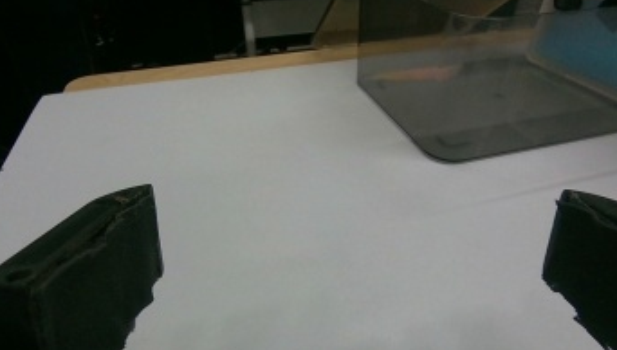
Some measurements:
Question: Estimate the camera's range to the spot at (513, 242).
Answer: about 0.210 meters

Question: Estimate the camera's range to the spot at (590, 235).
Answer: about 0.077 meters

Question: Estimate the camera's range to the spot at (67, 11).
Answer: about 1.189 meters

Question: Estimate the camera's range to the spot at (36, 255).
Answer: about 0.060 meters

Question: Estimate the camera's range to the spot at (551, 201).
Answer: about 0.237 meters

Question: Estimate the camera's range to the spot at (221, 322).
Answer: about 0.174 meters

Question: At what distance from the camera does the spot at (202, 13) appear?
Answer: about 1.524 meters

